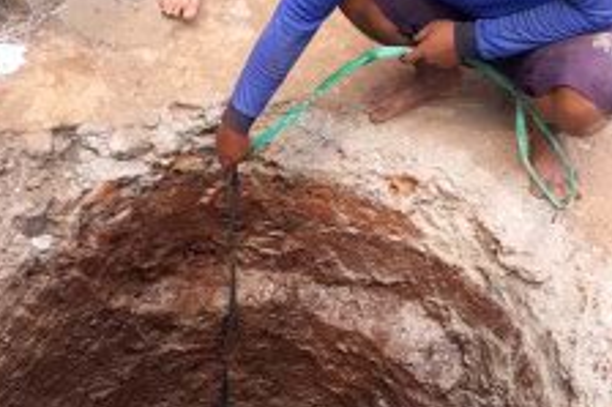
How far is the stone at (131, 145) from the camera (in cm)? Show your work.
Endpoints: (110, 145), (152, 145)
Actual span: about 13.3 cm
Span in the image = 152 - 110 = 42 px
Focal length: about 1020 px
Depth = focal length * actual span / span in the image = 1020 * 13.3 / 42 = 323.0 cm
